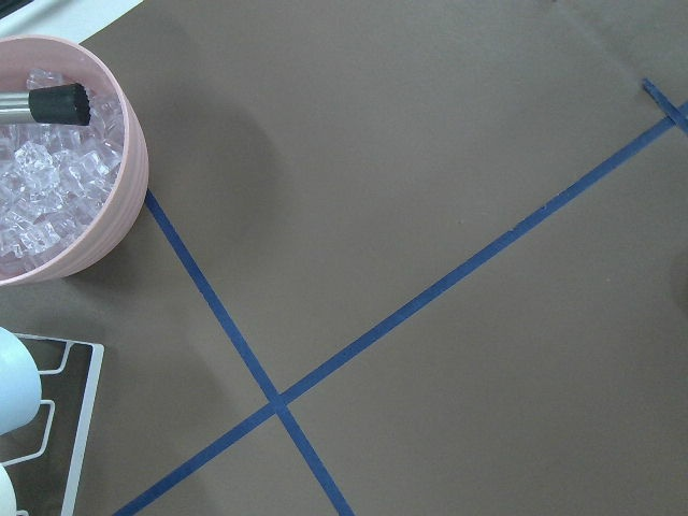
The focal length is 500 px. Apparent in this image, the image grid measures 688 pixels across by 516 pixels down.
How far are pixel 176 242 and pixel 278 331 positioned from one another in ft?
0.395

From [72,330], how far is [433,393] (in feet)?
1.005

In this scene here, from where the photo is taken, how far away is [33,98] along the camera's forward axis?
380 mm

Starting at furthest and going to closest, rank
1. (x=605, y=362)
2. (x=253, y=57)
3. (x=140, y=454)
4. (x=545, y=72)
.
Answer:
(x=253, y=57), (x=545, y=72), (x=140, y=454), (x=605, y=362)

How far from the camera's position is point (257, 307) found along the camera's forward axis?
41.3 cm

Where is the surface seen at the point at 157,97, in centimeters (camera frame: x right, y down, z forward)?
(-17.4, -15.2, 46.4)

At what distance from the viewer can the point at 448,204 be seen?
0.413 m

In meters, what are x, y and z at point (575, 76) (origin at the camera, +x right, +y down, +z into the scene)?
(0.196, -0.156, 0.423)

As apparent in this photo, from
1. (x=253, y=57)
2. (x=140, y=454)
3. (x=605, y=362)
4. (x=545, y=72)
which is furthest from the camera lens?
(x=253, y=57)

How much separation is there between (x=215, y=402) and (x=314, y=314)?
10.6cm

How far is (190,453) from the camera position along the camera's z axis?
15.53 inches

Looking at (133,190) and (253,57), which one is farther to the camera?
(253,57)

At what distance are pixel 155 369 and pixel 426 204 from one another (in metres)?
0.261

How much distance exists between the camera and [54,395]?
1.273 ft

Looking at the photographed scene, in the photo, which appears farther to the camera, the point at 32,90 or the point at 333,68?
the point at 333,68

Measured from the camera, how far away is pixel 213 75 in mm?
463

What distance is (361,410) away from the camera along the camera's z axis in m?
0.387

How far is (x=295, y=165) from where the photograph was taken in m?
0.435

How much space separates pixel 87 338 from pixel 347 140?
0.279 m

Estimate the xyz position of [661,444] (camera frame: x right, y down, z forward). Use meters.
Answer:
(0.229, 0.132, 0.359)

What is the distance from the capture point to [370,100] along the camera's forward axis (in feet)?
1.443

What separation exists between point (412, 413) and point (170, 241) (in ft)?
0.813

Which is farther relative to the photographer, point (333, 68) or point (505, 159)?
point (333, 68)
